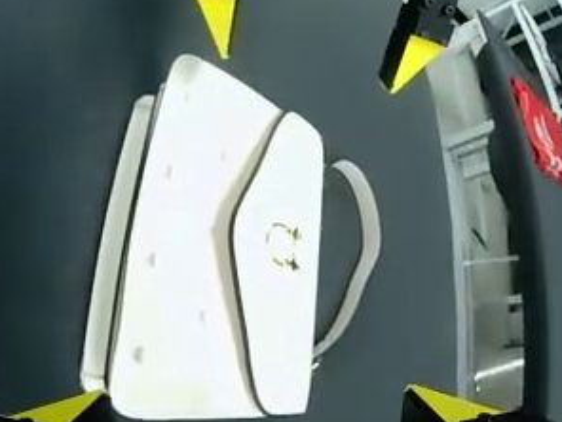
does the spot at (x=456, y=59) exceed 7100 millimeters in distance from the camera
no

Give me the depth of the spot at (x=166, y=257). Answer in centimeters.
18.7

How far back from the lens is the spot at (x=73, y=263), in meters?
0.209

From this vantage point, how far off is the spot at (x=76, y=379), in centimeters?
19.2

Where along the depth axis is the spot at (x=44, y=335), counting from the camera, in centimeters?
18.7

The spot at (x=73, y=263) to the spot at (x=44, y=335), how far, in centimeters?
4.5

